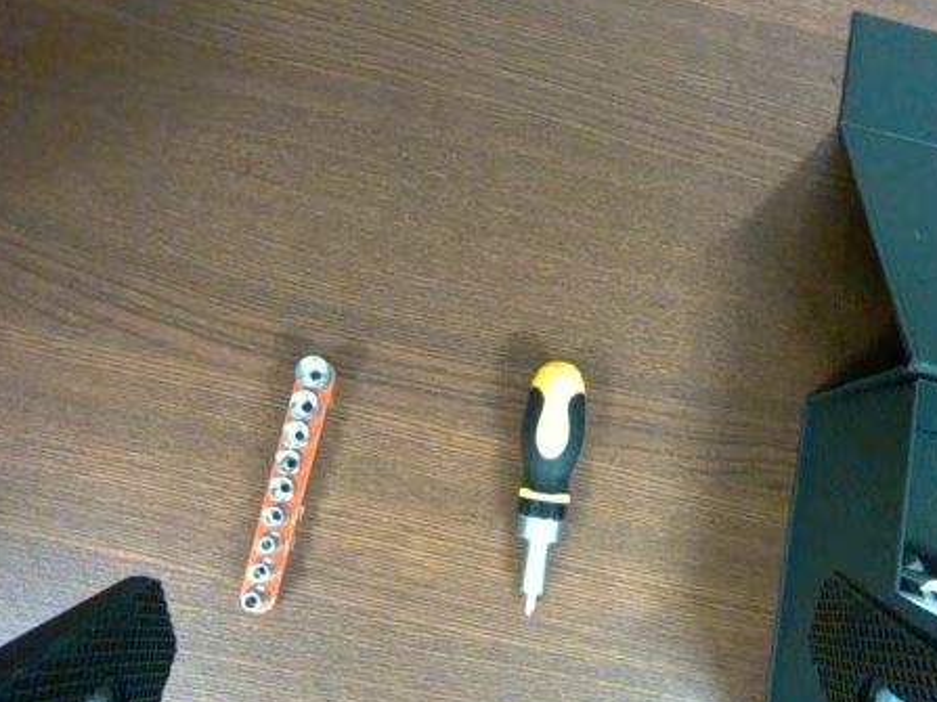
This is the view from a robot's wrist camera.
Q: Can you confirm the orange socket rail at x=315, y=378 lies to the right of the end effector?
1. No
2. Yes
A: 1.
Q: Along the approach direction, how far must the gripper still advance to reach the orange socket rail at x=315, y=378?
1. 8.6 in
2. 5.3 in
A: 1.
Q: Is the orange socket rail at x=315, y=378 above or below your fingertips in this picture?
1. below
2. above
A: 2.
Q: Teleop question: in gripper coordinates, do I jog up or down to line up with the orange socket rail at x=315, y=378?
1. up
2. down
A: 2.
